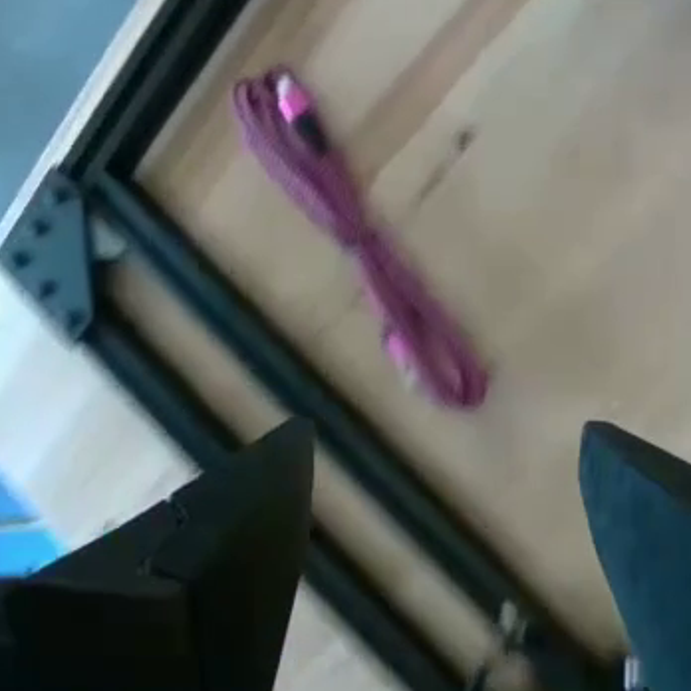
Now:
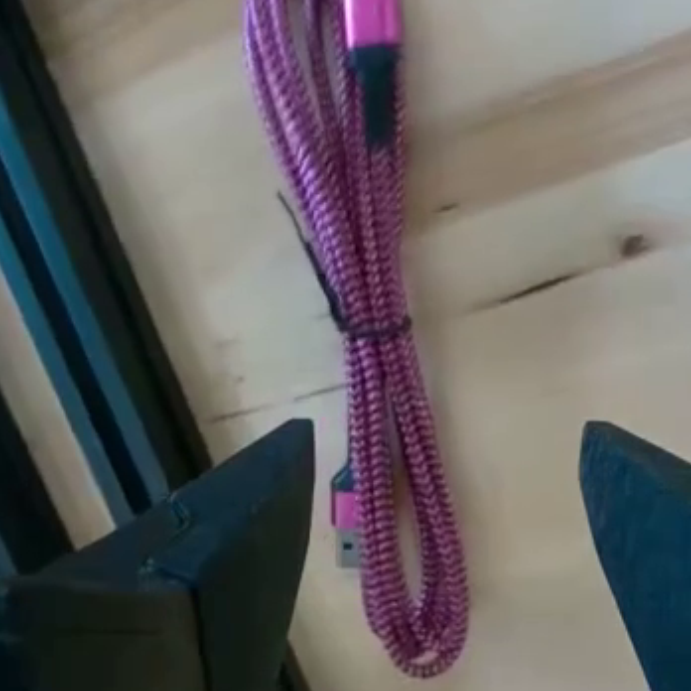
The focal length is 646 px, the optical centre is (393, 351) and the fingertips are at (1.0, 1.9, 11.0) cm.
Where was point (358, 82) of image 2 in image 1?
[302, 134]
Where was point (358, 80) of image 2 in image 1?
[301, 133]
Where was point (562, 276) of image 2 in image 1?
[443, 172]
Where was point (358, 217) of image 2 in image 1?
[330, 195]
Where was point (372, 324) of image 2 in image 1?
[361, 240]
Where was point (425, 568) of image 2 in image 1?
[454, 361]
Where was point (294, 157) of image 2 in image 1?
[290, 183]
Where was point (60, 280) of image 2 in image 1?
[214, 303]
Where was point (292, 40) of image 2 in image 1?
[269, 133]
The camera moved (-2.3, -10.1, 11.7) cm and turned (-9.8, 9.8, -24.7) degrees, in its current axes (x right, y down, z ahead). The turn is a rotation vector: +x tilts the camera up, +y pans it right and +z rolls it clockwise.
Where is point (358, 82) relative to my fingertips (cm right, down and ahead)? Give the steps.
Match in image 1: (302, 134)
Lens distortion: small
With the camera's turn undone = (302, 134) rotated by (9.8, -9.8, 24.7) degrees = (314, -49)
Disparity in y = -49 - 82 = -131 px
Pixels from centre = -49 - 351 = -400 px
Depth = (focal length * move down - pixels from centre * move ahead) / disparity = (646 * (-10.1) - (-400) * 11.7) / (-131) = (-6524.6 - (-4680)) / (-131) = -1844.6 / (-131) = 14.1 cm
Right of the camera = (x - centre x) * depth / focal length = (358 - 393) * 14.1 / 646 = -0.8 cm
Down from the camera = (y - centre y) * depth / focal length = (82 - 351) * 14.1 / 646 = -5.9 cm
Offset = (right, down, depth) - fingertips = (-0.8, -5.9, 14.1) - (1.0, 1.9, 11.0) = (-1.8, -7.8, 3.1) cm
Between the fingers? no
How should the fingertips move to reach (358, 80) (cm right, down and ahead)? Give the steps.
Match in image 1: (301, 133)
Lens distortion: small
With the camera's turn undone = (301, 133) rotated by (9.8, -9.8, 24.7) degrees = (313, -50)
Disparity in y = -50 - 80 = -130 px
Pixels from centre = -50 - 351 = -401 px
Depth = (focal length * move down - pixels from centre * move ahead) / disparity = (646 * (-10.1) - (-401) * 11.7) / (-130) = (-6524.6 - (-4691.7)) / (-130) = -1832.9 / (-130) = 14.1 cm
Right of the camera = (x - centre x) * depth / focal length = (358 - 393) * 14.1 / 646 = -0.8 cm
Down from the camera = (y - centre y) * depth / focal length = (80 - 351) * 14.1 / 646 = -5.9 cm
Offset = (right, down, depth) - fingertips = (-0.8, -5.9, 14.1) - (1.0, 1.9, 11.0) = (-1.8, -7.8, 3.1) cm
Between the fingers? no
